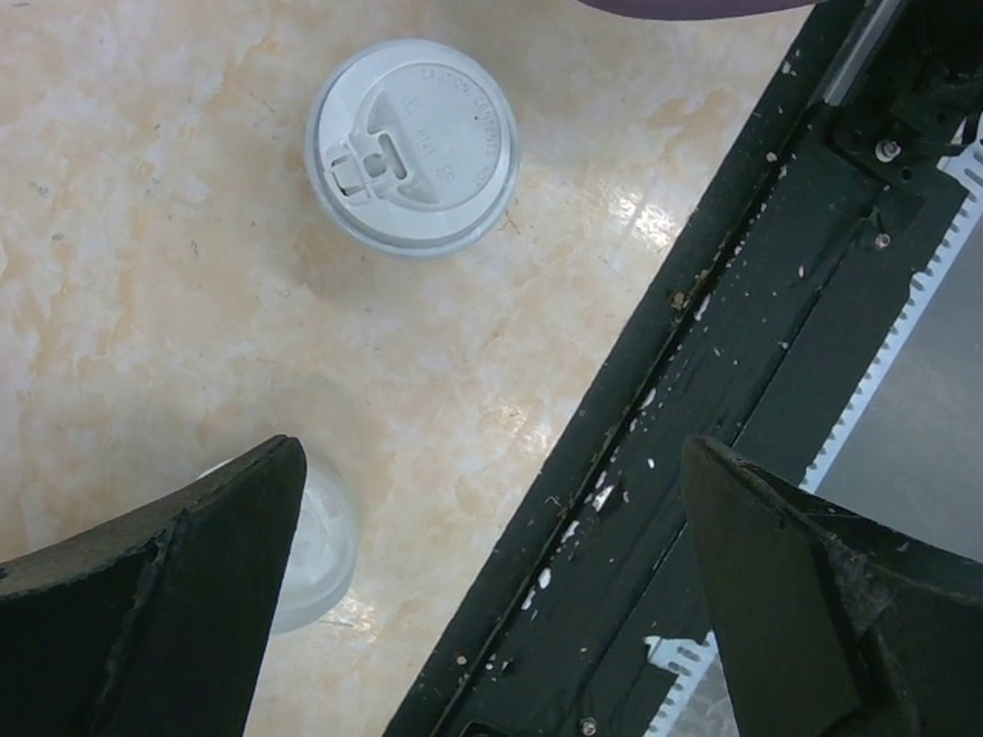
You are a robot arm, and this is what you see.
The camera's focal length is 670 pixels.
gripper tip distance to the takeout coffee near column 412, row 146 ... 166 mm
the lidded cup near column 329, row 538 sideways correction ... left: 81 mm
fingertips to the lidded cup near column 329, row 538 along approach axis ... 68 mm
